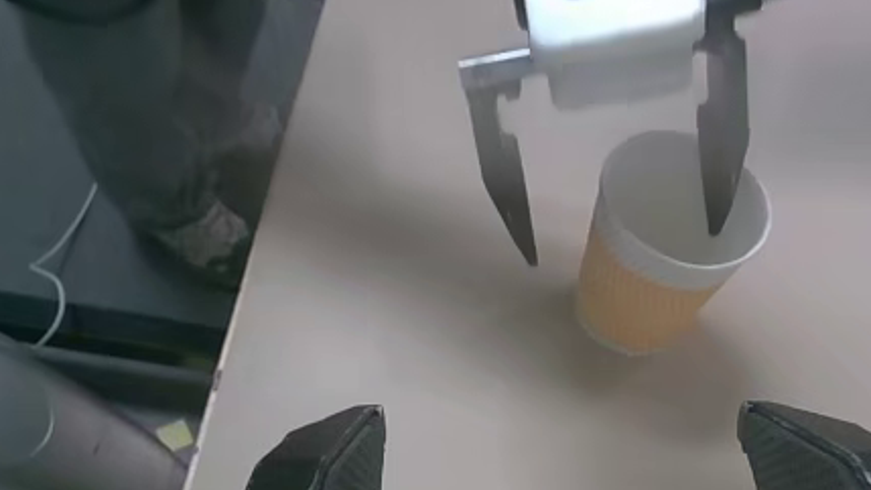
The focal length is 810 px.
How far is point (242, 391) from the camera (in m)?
0.347
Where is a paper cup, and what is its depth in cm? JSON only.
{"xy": [652, 259], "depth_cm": 31.0}
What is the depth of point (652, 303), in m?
0.341
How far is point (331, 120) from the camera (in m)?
0.428
